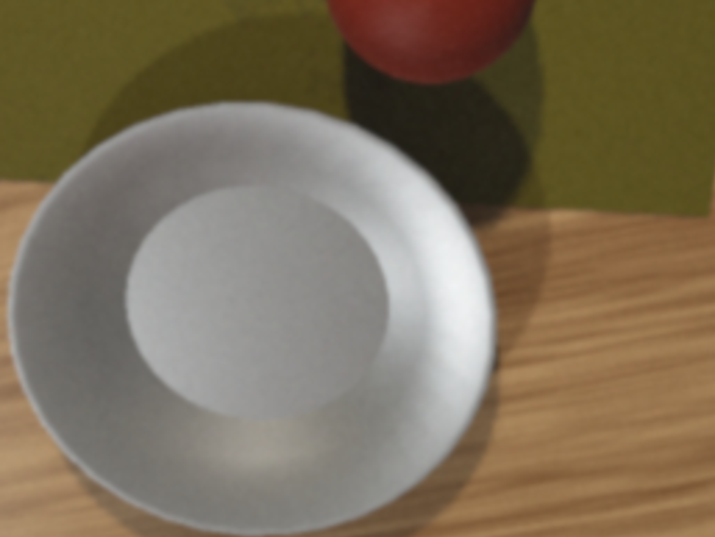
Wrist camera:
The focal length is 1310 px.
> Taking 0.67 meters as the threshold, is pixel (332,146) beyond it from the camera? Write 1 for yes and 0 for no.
0
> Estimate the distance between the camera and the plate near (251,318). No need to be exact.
about 0.43 meters
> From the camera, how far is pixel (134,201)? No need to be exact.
about 0.41 meters
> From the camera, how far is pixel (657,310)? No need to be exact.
about 0.43 meters
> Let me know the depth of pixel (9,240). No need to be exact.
about 0.43 meters
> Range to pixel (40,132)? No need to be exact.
about 0.41 meters
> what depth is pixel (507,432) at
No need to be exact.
about 0.45 meters
